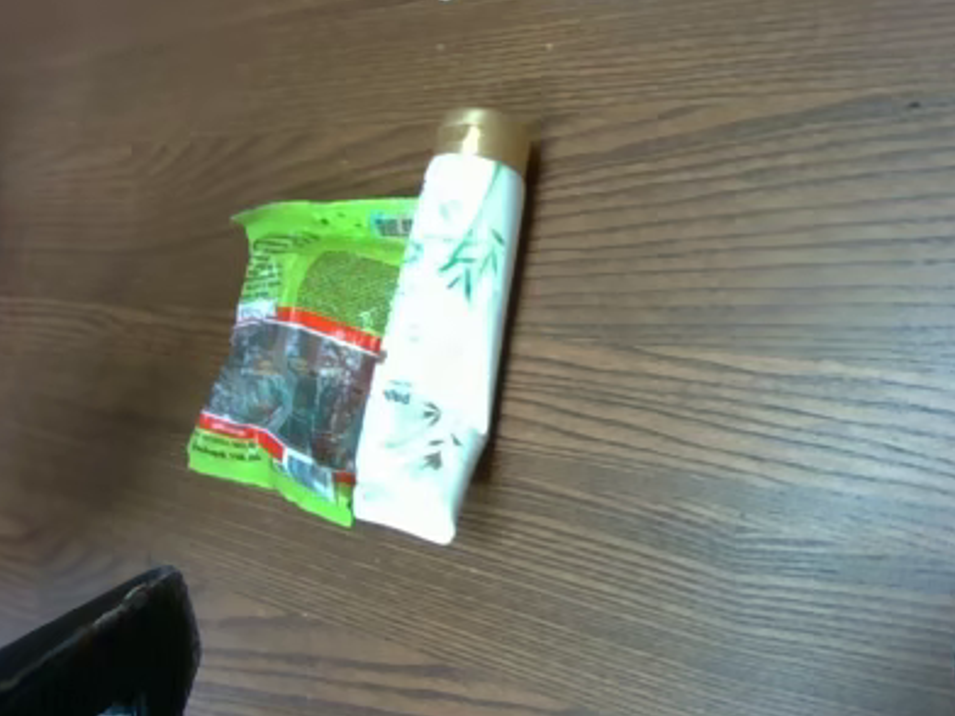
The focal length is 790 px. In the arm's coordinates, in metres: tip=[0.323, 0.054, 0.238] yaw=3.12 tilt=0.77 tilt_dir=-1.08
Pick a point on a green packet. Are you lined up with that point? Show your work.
Green packet: pixel (274, 439)
Spot straight below the gripper: (841, 537)
Offset right in the picture ≈ -0.282 m
Offset up in the picture ≈ 0.044 m
Picture right, in the arm's axes = (cos(yaw), sin(yaw)) = (cos(3.12), sin(3.12)) = (-1.000, 0.022)
Picture up, in the arm's axes = (-sin(yaw), cos(yaw)) = (-0.022, -1.000)
Move = offset right * picture right + offset up * picture up = -0.282 * (-1.000, 0.022) + 0.044 * (-0.022, -1.000) = (0.281, -0.050) m
Target = tip + move = (0.323, 0.054) + (0.281, -0.050) = (0.604, 0.004) m
Distance to move = sqrt(0.281^2 + (-0.050)^2) = 0.285 m
Lined up (within 0.02 m)? 0.285 >= 0.02, so no
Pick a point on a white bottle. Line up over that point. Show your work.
White bottle: pixel (437, 376)
Spot straight below the gripper: (841, 537)
Offset right in the picture ≈ -0.172 m
Offset up in the picture ≈ 0.069 m
Picture right, in the arm's axes = (cos(yaw), sin(yaw)) = (cos(3.12), sin(3.12)) = (-1.000, 0.022)
Picture up, in the arm's axes = (-sin(yaw), cos(yaw)) = (-0.022, -1.000)
Move = offset right * picture right + offset up * picture up = -0.172 * (-1.000, 0.022) + 0.069 * (-0.022, -1.000) = (0.170, -0.073) m
Target = tip + move = (0.323, 0.054) + (0.170, -0.073) = (0.493, -0.019) m
Distance to move = sqrt(0.170^2 + (-0.073)^2) = 0.185 m
Lined up before moving (within 0.02 m)? 0.185 >= 0.02, so no
